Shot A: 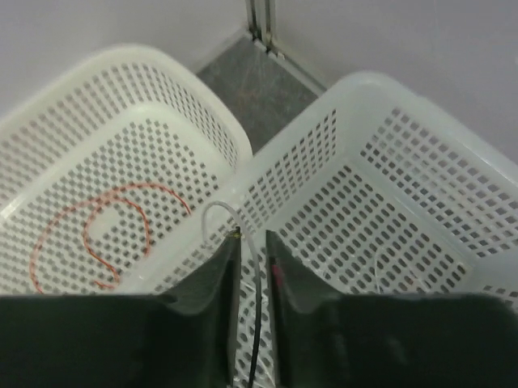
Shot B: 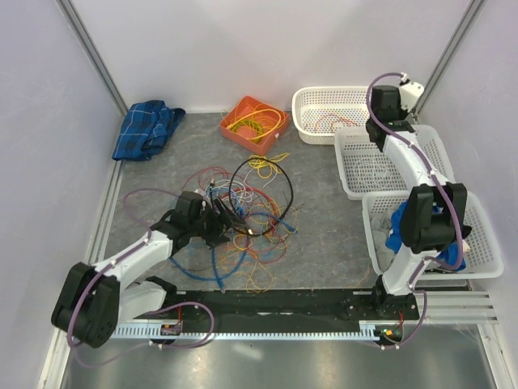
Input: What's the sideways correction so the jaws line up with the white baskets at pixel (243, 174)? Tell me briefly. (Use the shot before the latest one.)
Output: For the white baskets at pixel (243, 174): 0.9 centimeters left.
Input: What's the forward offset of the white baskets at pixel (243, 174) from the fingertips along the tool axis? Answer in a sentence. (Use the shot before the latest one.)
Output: I'd say 10.4 centimeters.
